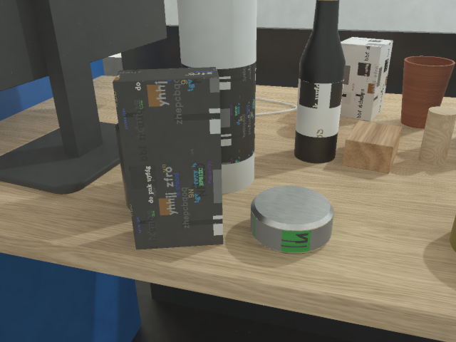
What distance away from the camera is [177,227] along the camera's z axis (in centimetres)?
41.6

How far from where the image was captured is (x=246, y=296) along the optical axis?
15.49 inches

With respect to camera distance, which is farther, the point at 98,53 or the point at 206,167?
the point at 98,53

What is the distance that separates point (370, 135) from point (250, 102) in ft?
0.649

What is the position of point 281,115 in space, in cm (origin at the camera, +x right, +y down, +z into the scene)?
(10.0, -10.4, 78.4)

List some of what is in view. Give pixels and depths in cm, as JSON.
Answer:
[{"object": "box", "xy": [172, 154], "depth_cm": 38.1}, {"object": "block", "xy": [372, 146], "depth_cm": 55.9}]

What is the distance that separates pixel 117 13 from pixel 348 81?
40.5 centimetres

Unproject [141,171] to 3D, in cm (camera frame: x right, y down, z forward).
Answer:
(-7.9, 0.0, 38.5)

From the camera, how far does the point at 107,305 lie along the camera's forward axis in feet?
4.062

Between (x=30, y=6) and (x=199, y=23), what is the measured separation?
23.2 centimetres

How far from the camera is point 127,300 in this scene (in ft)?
4.474

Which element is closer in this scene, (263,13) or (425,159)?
(425,159)

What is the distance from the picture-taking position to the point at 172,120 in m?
0.366

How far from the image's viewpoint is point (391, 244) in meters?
0.426

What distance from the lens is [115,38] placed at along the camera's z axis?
0.674 m

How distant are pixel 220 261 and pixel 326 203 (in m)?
0.125

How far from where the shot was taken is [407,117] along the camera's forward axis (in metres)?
0.717

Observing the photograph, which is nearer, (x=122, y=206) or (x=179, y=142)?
(x=179, y=142)
